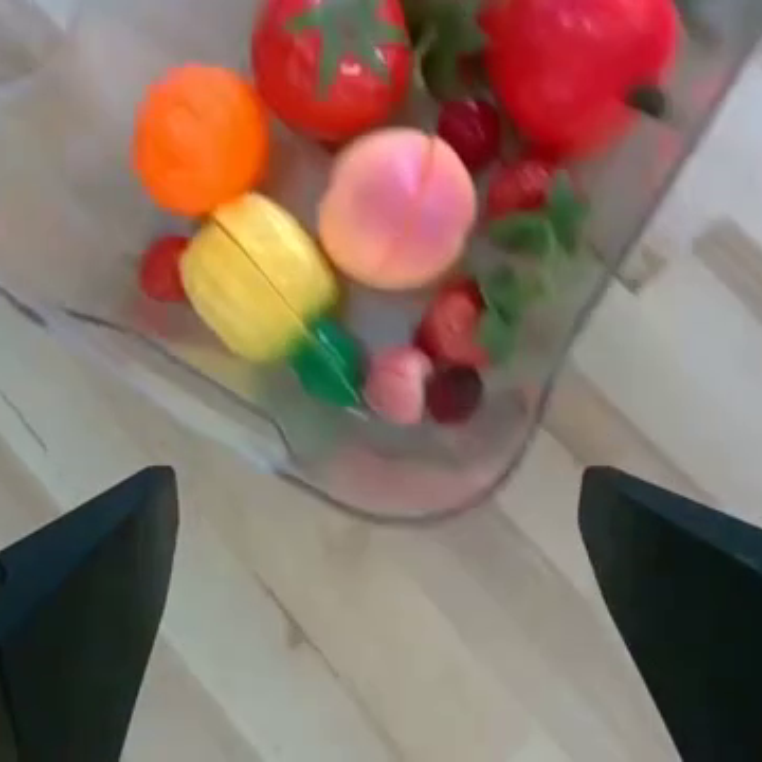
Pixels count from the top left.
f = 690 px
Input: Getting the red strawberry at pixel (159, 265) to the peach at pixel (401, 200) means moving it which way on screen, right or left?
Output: Right.
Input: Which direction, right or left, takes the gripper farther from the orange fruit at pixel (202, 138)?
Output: Right.
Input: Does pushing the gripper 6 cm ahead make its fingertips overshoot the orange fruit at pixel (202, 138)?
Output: No.
